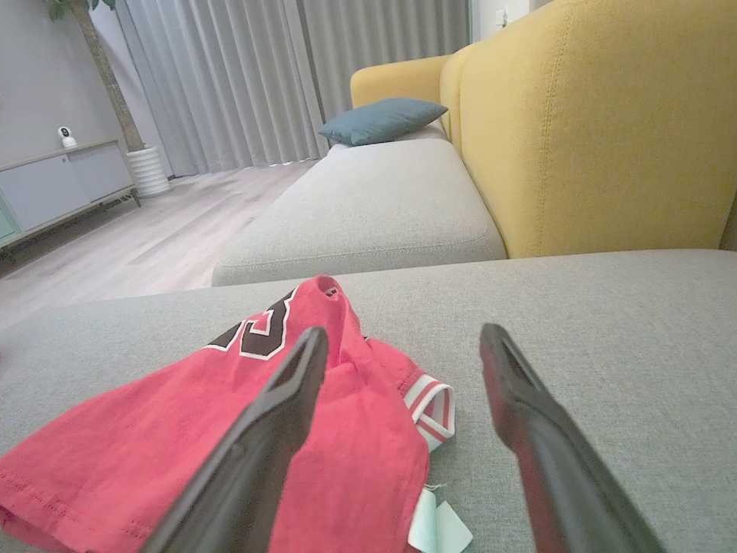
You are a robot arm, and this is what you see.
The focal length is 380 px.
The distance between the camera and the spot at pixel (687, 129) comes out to 465 millimetres.
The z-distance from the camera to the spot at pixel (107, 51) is 3351 millimetres.
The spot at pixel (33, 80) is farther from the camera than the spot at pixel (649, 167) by 2196 millimetres.
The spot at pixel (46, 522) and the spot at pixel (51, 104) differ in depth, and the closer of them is the spot at pixel (46, 522).
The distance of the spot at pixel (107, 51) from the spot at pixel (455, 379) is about 4259 millimetres.
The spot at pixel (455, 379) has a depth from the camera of 282 millimetres.
